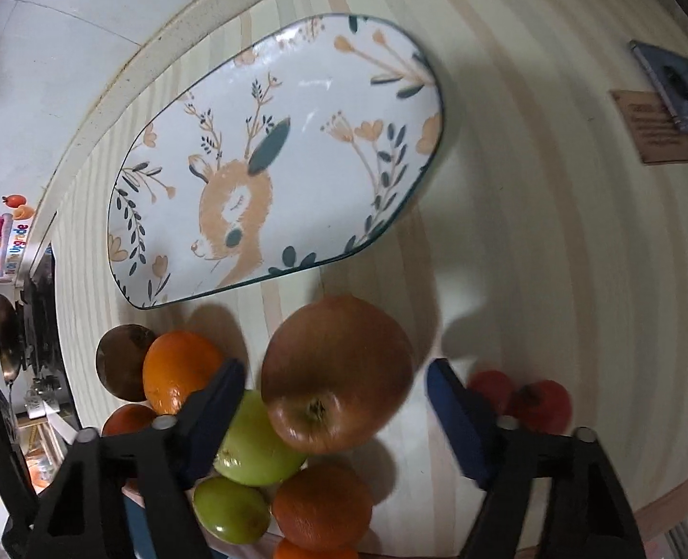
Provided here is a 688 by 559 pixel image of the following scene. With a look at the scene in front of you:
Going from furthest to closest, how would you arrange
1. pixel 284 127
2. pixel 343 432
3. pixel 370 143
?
pixel 284 127 > pixel 370 143 > pixel 343 432

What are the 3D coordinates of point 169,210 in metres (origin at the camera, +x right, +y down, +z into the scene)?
(-0.133, -0.053, 0.196)

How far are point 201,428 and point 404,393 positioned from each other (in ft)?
0.24

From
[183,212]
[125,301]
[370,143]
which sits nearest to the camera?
[370,143]

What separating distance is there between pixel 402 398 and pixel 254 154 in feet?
0.51

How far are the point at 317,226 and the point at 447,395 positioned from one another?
9.7 cm

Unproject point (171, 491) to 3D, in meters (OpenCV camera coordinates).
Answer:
(-0.037, 0.046, 0.044)

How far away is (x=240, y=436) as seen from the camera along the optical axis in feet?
0.37

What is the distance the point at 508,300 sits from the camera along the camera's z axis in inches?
4.82

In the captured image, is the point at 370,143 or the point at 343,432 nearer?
the point at 343,432

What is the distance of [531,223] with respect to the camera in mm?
118

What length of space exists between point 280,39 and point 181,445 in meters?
0.21

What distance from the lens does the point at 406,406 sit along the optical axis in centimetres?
14.0

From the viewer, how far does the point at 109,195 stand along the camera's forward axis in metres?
0.26

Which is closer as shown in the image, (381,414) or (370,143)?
(381,414)

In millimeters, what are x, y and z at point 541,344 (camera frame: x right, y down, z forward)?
(94, 30, 116)

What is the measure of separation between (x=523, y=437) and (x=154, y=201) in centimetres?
27.4

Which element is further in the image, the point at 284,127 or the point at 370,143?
the point at 284,127

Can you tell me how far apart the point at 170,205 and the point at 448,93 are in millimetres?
205

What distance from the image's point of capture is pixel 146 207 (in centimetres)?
20.8

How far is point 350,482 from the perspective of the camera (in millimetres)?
128

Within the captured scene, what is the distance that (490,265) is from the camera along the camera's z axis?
12.6 centimetres

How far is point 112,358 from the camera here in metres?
0.17
